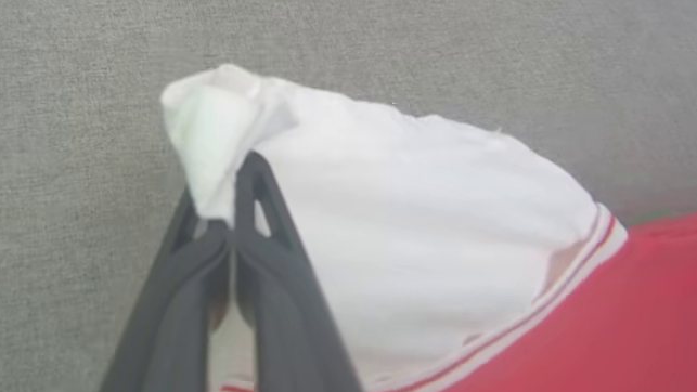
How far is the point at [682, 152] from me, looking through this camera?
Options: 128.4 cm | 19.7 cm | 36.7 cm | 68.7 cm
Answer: 36.7 cm
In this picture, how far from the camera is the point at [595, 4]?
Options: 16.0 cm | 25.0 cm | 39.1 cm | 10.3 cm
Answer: 39.1 cm
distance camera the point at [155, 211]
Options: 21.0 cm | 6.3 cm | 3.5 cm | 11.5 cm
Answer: 21.0 cm
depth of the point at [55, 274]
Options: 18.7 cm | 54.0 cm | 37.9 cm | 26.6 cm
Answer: 18.7 cm
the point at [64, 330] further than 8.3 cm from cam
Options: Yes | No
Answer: Yes
